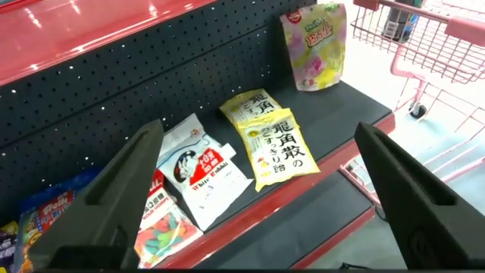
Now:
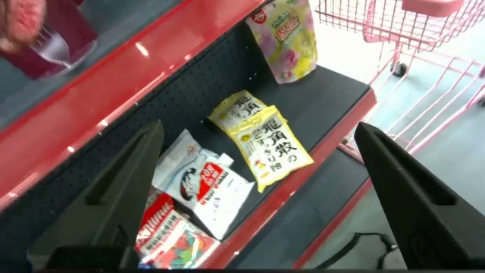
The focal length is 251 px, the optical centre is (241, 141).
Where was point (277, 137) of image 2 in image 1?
[286, 139]
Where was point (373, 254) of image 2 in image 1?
out of view
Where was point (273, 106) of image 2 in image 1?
[288, 109]
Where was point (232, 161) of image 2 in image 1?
[234, 153]
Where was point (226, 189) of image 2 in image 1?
[222, 180]
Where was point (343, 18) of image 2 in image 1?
[378, 35]
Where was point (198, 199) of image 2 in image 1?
[191, 183]
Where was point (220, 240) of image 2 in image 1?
[203, 231]
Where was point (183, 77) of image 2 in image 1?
[204, 58]
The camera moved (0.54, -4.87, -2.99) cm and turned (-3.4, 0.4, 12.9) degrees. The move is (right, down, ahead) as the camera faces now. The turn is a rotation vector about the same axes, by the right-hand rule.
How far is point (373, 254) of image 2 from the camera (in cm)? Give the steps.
In image 1: out of view, so can't triangulate
Depth ~ 86.0 cm
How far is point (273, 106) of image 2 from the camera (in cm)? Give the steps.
In image 1: (288, 109)
Lens distortion: small
Corrected for the turn = (288, 109) rotated by (3.4, -0.4, -12.9) degrees = (277, 84)
Shift in y = 84 - 106 = -22 px
Pixels from centre = 84 - 141 = -57 px
Depth = (focal length * move down - pixels from centre * move ahead) / shift = (251 * (-4.87) - (-57) * (-2.99)) / (-22) = (-1222.37 - 170.43) / (-22) = -1392.8 / (-22) = 63.3 cm
